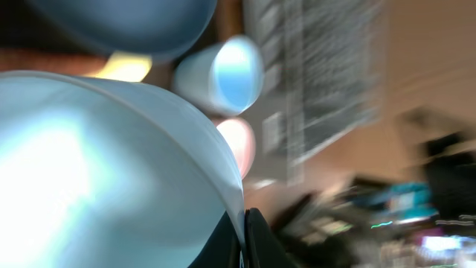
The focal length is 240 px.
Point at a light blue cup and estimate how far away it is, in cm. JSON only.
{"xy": [232, 88], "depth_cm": 29.5}
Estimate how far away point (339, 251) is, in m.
0.429
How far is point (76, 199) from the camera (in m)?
0.126
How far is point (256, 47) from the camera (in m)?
0.356
